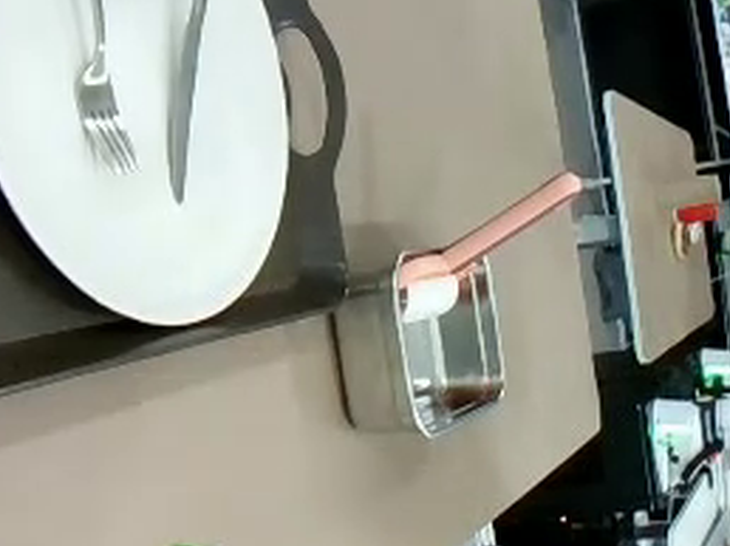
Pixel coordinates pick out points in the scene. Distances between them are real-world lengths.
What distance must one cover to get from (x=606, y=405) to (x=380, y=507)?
1.424 metres

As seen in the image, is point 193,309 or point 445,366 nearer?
point 193,309

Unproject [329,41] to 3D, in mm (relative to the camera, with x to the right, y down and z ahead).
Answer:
(-26, -157, 685)

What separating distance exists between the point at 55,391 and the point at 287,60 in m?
0.310

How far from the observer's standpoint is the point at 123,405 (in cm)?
49.4

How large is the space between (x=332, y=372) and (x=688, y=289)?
2.104 meters

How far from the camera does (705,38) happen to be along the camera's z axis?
390.4 centimetres

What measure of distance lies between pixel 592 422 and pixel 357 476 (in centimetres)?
61.6

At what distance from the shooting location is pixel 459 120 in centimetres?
95.6

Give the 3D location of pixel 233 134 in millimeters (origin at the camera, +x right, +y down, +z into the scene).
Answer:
(-76, -79, 582)

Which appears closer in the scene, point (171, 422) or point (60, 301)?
point (60, 301)

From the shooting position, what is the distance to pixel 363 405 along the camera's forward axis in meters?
0.679

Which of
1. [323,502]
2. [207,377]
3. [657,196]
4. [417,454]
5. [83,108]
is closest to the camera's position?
[83,108]

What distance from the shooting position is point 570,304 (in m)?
1.203

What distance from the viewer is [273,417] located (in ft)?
2.000

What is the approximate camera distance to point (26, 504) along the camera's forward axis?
426 millimetres

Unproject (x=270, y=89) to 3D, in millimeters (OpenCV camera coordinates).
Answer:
(-58, -110, 612)

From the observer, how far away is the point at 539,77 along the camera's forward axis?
1.211 metres

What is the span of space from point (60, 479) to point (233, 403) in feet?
0.482

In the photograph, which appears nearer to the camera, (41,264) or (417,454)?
(41,264)

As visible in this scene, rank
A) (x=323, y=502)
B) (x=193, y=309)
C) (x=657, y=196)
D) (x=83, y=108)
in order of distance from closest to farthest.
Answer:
(x=83, y=108) < (x=193, y=309) < (x=323, y=502) < (x=657, y=196)

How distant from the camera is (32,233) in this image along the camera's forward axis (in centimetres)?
42.2

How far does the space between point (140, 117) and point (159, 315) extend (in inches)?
4.10
